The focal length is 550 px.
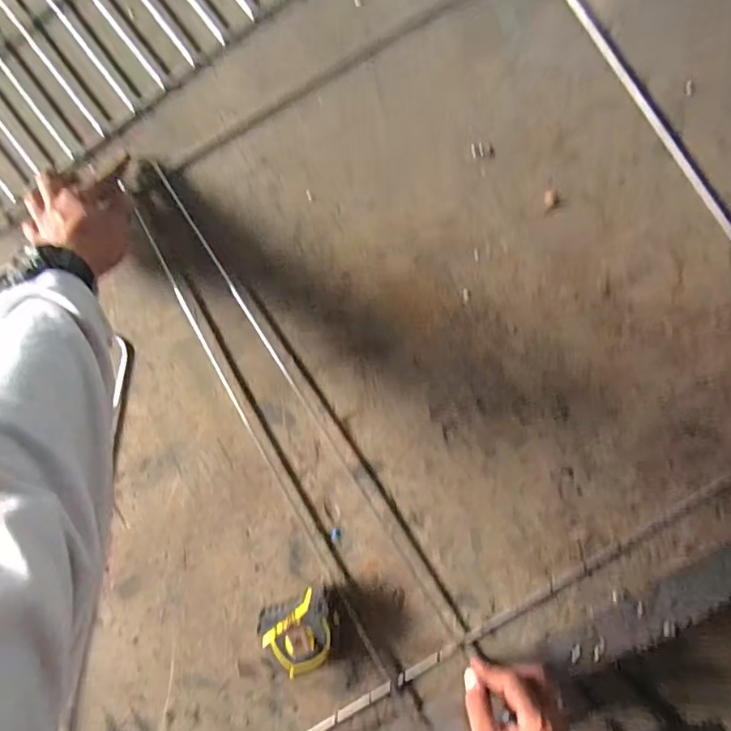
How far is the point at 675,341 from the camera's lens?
1.827 ft

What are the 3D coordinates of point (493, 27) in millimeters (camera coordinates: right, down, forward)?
(126, -334, 600)

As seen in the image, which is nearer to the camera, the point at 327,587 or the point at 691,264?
the point at 327,587

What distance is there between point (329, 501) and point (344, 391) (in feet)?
0.359

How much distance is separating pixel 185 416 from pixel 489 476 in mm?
307

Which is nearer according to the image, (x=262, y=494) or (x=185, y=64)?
(x=262, y=494)

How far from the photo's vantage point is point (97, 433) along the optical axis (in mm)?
333

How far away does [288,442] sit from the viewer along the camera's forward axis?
53.4 centimetres

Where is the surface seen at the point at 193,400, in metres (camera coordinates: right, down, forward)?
(-0.175, 0.038, 0.543)

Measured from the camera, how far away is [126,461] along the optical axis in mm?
531

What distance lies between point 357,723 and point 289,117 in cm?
60.7

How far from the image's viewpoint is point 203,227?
0.570 metres

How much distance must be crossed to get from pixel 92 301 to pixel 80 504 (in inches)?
7.91

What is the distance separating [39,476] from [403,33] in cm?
55.0

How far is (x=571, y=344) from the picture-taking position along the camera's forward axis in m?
0.551

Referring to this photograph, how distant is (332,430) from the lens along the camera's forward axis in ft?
1.766

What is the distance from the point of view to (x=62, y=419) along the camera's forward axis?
0.316m

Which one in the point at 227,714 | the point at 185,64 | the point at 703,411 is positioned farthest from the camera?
the point at 185,64

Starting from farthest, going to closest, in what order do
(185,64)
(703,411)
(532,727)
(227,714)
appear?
1. (185,64)
2. (703,411)
3. (227,714)
4. (532,727)

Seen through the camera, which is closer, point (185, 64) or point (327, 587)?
point (327, 587)

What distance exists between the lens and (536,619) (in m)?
0.512

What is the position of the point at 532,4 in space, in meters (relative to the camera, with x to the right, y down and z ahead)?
(0.165, -0.357, 0.604)

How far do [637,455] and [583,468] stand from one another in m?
0.052
